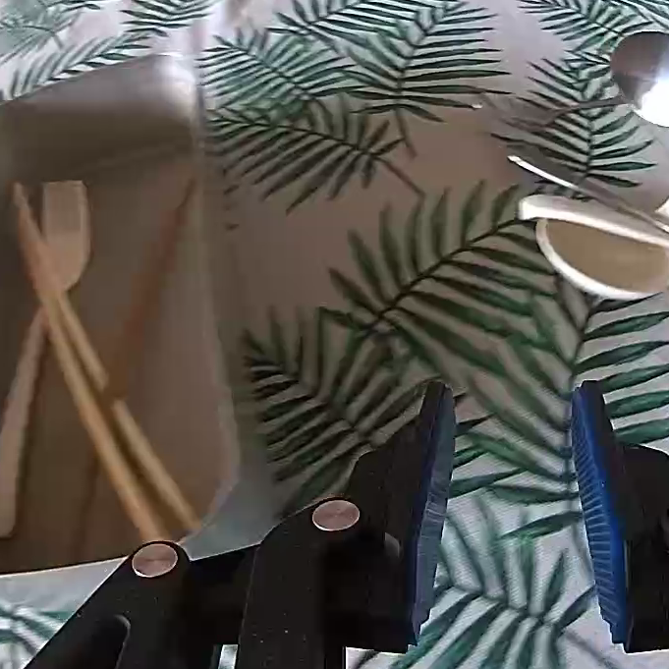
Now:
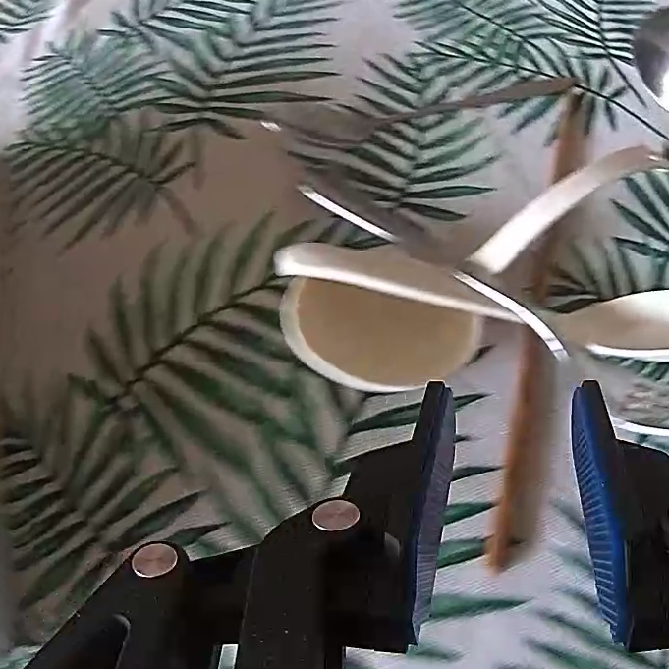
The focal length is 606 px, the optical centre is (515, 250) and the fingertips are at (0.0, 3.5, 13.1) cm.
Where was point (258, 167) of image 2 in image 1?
[462, 144]
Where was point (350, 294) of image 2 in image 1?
[581, 231]
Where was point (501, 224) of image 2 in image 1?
out of view
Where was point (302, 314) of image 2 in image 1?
[552, 243]
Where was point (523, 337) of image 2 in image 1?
out of view
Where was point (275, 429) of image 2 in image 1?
[522, 340]
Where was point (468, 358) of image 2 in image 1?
out of view
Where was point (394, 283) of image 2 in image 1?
[611, 224]
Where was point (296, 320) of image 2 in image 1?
[550, 247]
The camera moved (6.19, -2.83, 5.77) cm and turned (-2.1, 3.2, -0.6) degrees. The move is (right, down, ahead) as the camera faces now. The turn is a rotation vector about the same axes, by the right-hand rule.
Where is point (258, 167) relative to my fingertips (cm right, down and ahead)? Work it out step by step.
In image 1: (462, 144)
Lens distortion: too large to triangulate
Depth by eye ~ 22.3 cm
Right of the camera ~ -10.1 cm
Down from the camera ~ -3.3 cm
Offset = (right, down, depth) - fingertips = (-10.1, -3.3, 22.3) - (0.0, 3.5, 13.1) = (-10.1, -6.8, 9.2) cm
Between the fingers? no
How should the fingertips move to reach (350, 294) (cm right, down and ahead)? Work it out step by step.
In image 1: (581, 231)
Lens distortion: small
With the camera's turn undone = (581, 231) rotated by (2.1, -3.2, 0.6) degrees = (547, 209)
Shift in x = 547 - 350 = 197 px
Pixels from centre = 547 - 515 = 32 px
Depth = (focal length * move right - pixels from centre * move ahead) / shift = (606 * 6.19 - 32 * 5.77) / 197 = (3751.14 - 184.64) / 197 = 3566.5 / 197 = 18.1 cm
Right of the camera ~ -5.1 cm
Down from the camera ~ 1.4 cm
Offset = (right, down, depth) - fingertips = (-5.1, 1.4, 18.1) - (0.0, 3.5, 13.1) = (-5.1, -2.1, 5.0) cm
Between the fingers? no
